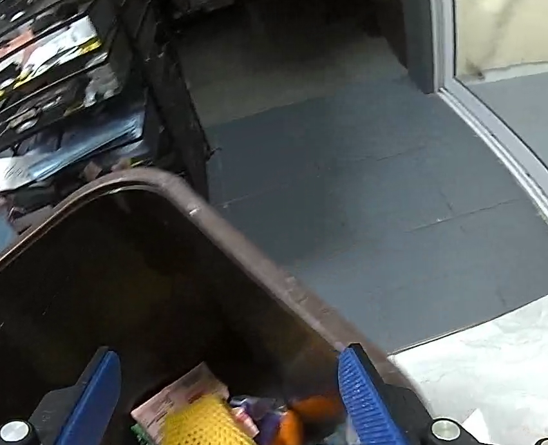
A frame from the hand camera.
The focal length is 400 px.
Operator: How far is point x=456, y=86 away from the printed wrapper at x=183, y=391, in inches?
Robot: approx 53.8 inches
Operator: What is the distance between the camera and the printed wrapper at x=183, y=391, in inches?
Robot: About 15.8 inches from the camera.
Operator: Depth to point x=234, y=52, please. (Unit: inches)
Robot: That's 81.5 inches.
Operator: Depth to point x=369, y=418, please. (Unit: inches)
Robot: Depth: 3.4 inches.
Operator: How much more remote from the camera is point x=456, y=86 than point x=438, y=252, in inches?
Robot: Point x=456, y=86 sits 13.9 inches further back.
Operator: What distance is there between point x=234, y=52 and point x=324, y=362, in inches?
Robot: About 84.8 inches.
Operator: Report the depth value at point x=60, y=280. (Unit: inches)
Robot: Depth: 10.8 inches.
